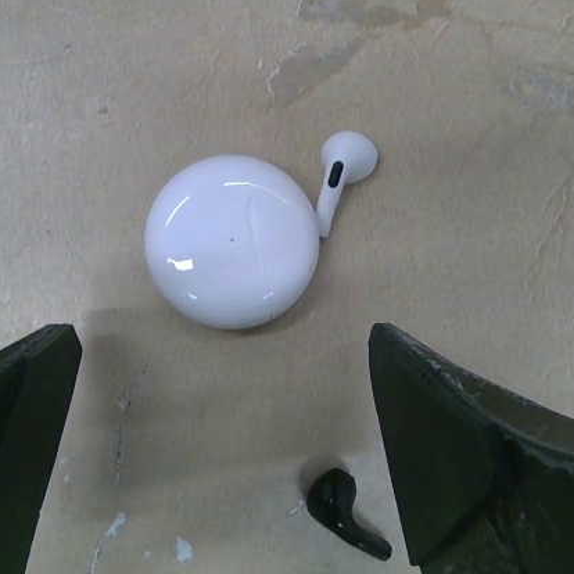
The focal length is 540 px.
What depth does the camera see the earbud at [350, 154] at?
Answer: 156 mm
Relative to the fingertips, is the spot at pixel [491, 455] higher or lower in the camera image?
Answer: lower
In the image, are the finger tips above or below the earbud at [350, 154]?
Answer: below
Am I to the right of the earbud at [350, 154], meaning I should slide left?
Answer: nope
